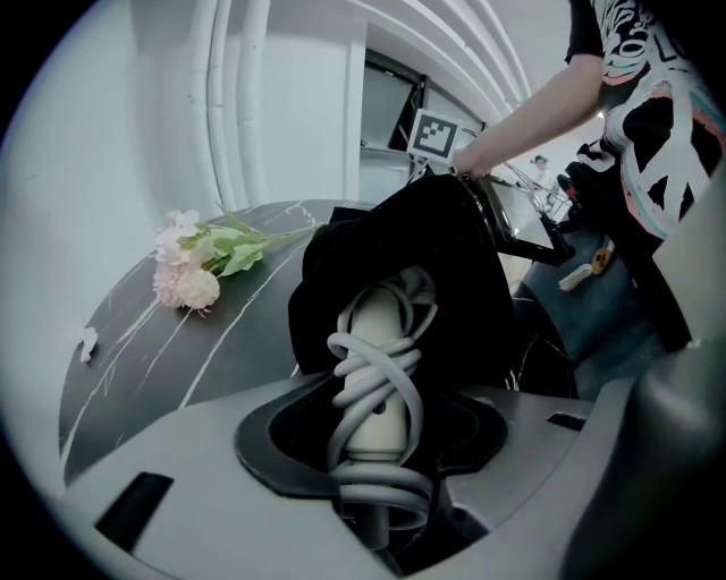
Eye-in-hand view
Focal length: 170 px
Point to the pale hair dryer, then give the depth in meters.
(380, 339), 0.099 metres

Tell me if the spot at (296, 204) is farther away than the spot at (300, 230). True or false?
True.

what is distance of the spot at (254, 244) to the camera
(Unit: meters) Just the number.
0.210

